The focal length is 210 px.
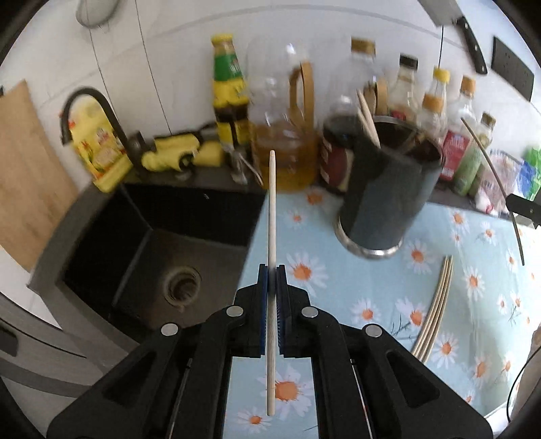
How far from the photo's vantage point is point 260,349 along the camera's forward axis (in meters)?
0.063

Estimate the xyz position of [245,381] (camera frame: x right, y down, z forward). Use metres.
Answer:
(-0.027, 0.181, 0.181)

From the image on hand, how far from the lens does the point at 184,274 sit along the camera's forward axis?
1.602 ft

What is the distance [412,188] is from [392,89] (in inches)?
8.20

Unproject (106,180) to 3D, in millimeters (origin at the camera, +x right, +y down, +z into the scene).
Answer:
(-420, -100, 409)

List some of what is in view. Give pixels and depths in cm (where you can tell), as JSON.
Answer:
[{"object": "black curved tap", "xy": [116, 125], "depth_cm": 33.2}, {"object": "desk", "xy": [372, 304], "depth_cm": 22.6}, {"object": "white tiled wall", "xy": [189, 40]}, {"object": "dark sink", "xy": [152, 243], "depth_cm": 54.4}, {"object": "wooden cutting board", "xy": [24, 176]}]

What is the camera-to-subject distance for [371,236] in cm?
24.4

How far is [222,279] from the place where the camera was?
47.5 centimetres

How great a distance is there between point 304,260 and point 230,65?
330 mm

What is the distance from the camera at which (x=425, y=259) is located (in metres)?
0.253

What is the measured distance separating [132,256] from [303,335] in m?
0.598

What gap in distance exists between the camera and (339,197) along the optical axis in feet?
1.136

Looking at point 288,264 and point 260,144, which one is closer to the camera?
point 288,264

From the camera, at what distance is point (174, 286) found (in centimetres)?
47.0

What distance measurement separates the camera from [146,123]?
0.454m

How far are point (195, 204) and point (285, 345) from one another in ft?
1.342

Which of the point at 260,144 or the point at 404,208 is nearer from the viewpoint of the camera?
the point at 404,208

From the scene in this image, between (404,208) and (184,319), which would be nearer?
(404,208)
